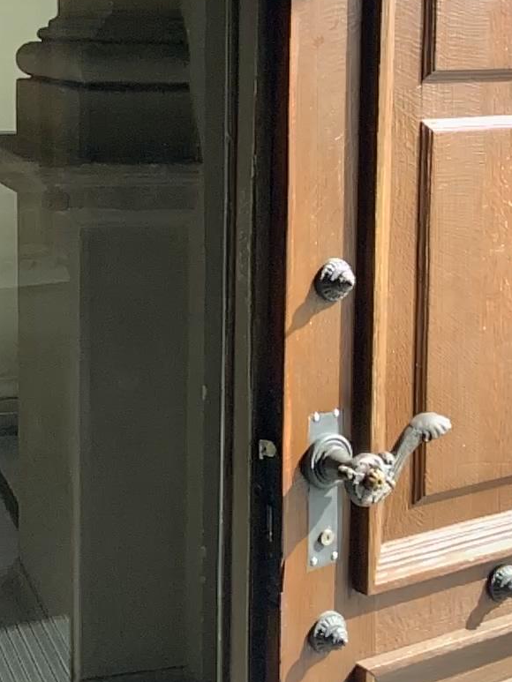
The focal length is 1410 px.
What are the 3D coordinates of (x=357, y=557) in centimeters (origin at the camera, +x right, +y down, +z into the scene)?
(15, 31, 212)

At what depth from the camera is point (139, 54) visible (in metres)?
2.77

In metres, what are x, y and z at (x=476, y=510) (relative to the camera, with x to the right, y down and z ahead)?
(0.35, 0.27, 2.30)

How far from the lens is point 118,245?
286 cm

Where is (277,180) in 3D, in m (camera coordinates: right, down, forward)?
(0.03, -0.22, 1.95)

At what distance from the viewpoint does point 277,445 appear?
2.03 m

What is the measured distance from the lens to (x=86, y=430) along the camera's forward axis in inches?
118

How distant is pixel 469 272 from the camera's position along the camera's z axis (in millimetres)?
2182

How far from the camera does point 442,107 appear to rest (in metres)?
2.09

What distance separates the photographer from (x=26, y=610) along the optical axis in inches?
138

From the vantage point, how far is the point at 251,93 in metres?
1.93

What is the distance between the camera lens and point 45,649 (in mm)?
3234
